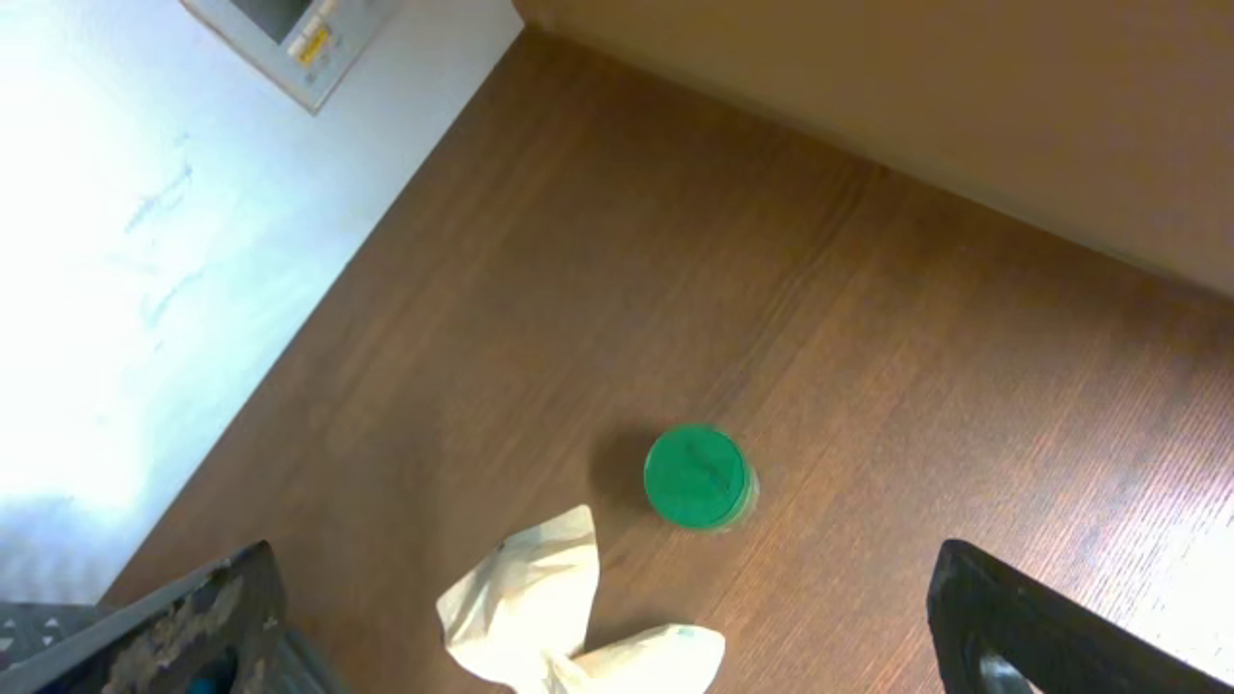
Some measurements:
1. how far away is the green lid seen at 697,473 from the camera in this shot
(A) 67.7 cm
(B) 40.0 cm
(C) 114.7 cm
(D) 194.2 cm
B
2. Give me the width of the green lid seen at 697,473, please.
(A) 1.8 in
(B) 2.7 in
B
